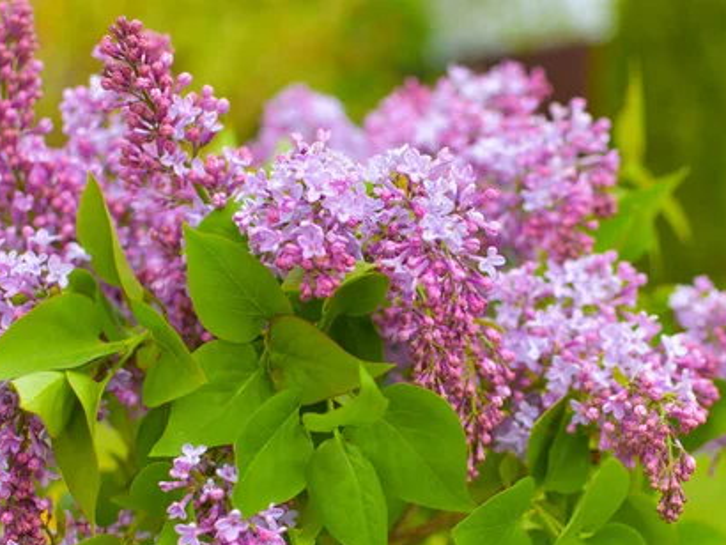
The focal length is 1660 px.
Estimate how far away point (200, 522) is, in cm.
67.3
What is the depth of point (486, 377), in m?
0.72
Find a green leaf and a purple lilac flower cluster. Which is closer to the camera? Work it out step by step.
Green leaf: pixel (48, 340), depth ≈ 69.2 cm
Purple lilac flower cluster: pixel (487, 140), depth ≈ 87.1 cm
Comparison: 69.2 < 87.1
Closer to the camera: green leaf
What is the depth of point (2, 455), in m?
0.69
